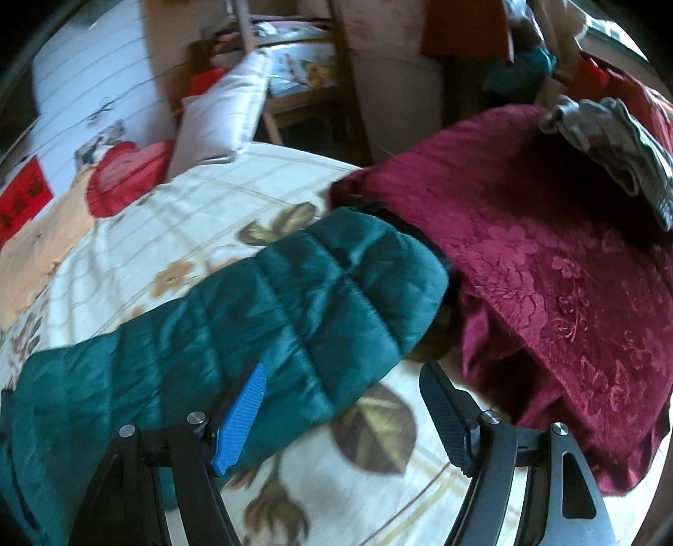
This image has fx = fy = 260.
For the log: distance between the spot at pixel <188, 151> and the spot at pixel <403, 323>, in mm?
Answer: approx 667 mm
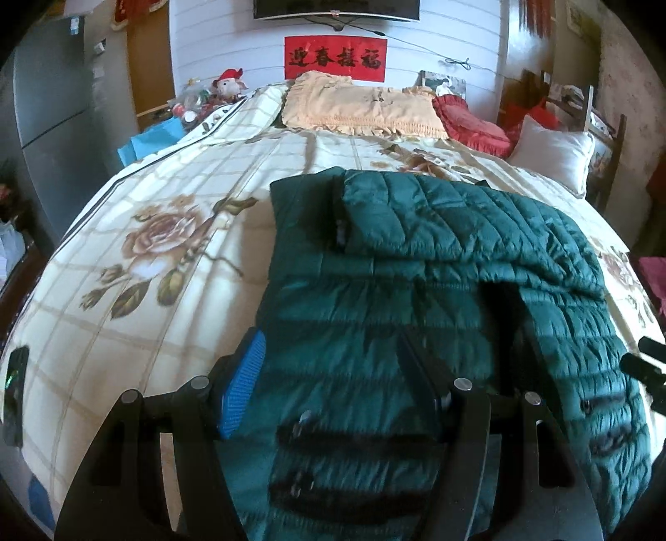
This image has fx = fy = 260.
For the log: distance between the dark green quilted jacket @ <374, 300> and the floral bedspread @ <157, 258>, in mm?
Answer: approx 283 mm
